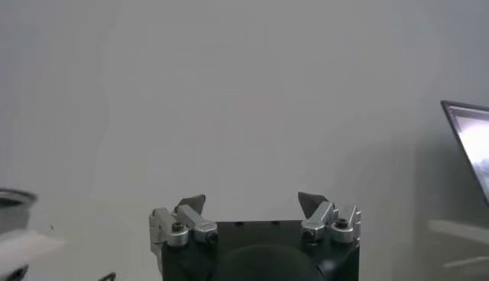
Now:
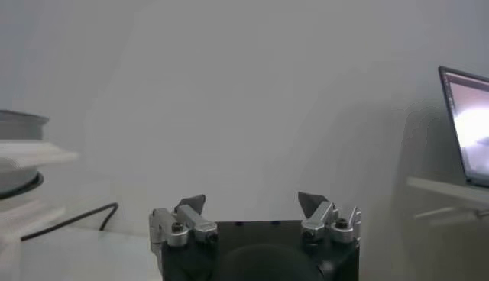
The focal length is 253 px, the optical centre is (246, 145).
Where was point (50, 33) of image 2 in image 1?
[48, 99]
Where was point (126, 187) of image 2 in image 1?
[125, 252]
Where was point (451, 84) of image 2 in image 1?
[458, 118]
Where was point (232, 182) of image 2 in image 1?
hidden
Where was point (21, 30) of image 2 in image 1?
[20, 98]
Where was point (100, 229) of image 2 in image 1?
out of view
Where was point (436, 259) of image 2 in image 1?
out of view
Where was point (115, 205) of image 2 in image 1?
[112, 274]
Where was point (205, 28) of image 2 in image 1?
[202, 82]
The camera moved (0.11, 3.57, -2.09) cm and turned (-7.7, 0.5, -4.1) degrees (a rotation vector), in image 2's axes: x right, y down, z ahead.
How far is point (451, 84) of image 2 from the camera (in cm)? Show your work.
Match in image 1: (458, 118)
Lens distortion: small
Without the rotation = (458, 118) rotated by (7.7, -0.5, 4.1) degrees = (461, 99)
Parallax in y = 99 − 84 = 15 px
Pixels from centre = 99 − 145 = -46 px
Depth = (focal length × move down − pixels from centre × move ahead) ÷ parallax = (253 × 3.57 − (-46) × (-2.09)) ÷ 15 = (903.21 − 96.14) ÷ 15 = 807.07 ÷ 15 = 53.8 cm
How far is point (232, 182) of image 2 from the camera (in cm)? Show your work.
Match in image 1: hidden, so can't triangulate
Depth by eye ≈ 55.5 cm
